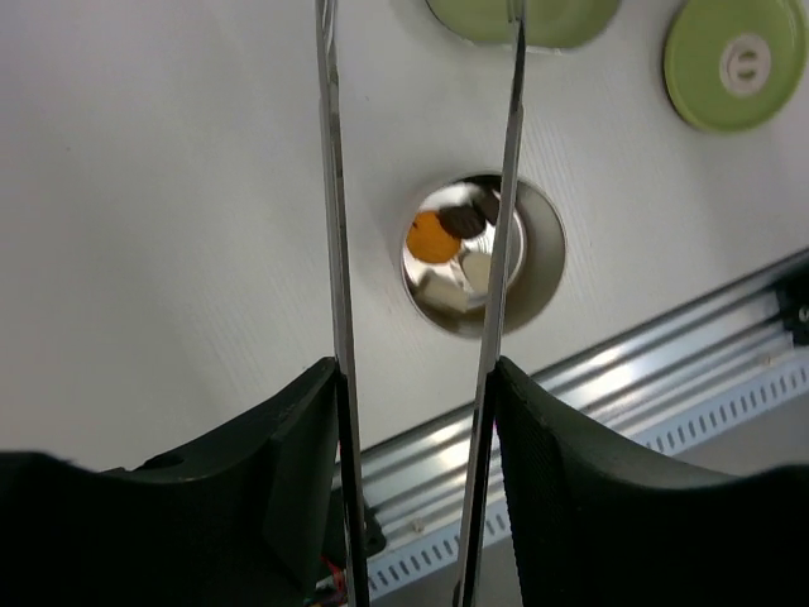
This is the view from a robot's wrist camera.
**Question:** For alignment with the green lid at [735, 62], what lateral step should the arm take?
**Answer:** Approximately 0.248 m to the right.

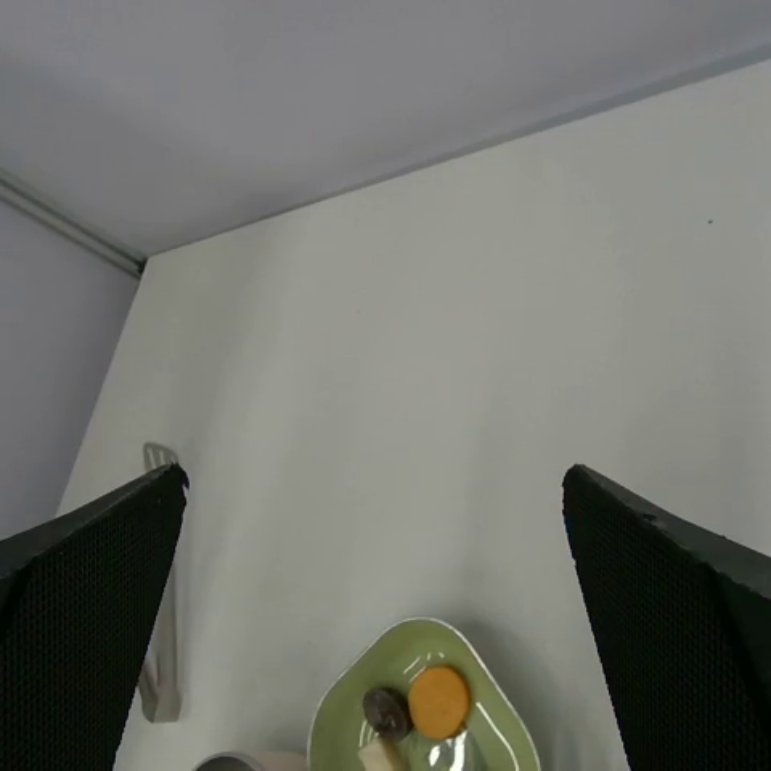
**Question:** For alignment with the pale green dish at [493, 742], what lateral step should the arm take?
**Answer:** Approximately 0.069 m to the right.

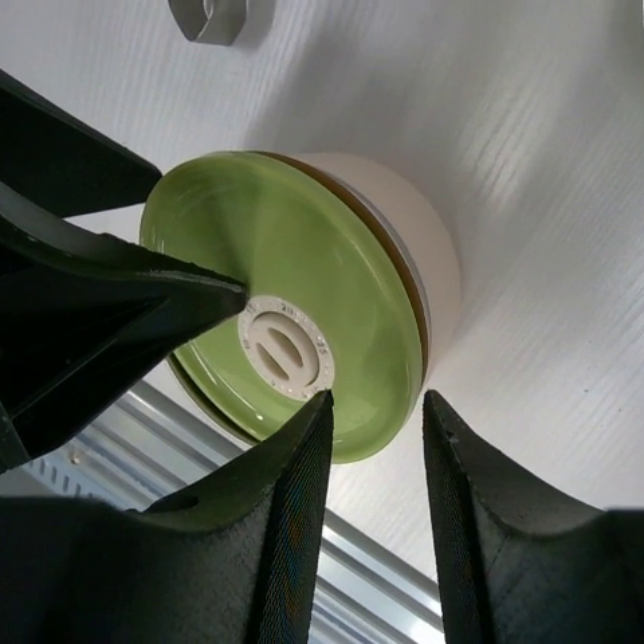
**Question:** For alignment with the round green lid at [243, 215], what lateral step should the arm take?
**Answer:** Approximately 0.041 m to the left.

